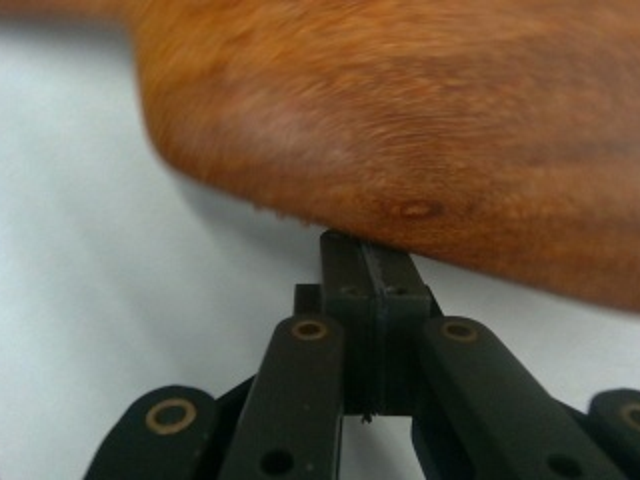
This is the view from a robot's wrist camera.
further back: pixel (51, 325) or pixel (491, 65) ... pixel (51, 325)
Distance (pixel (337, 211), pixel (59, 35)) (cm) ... 11.9
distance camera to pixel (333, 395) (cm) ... 5.7
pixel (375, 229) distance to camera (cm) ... 8.6
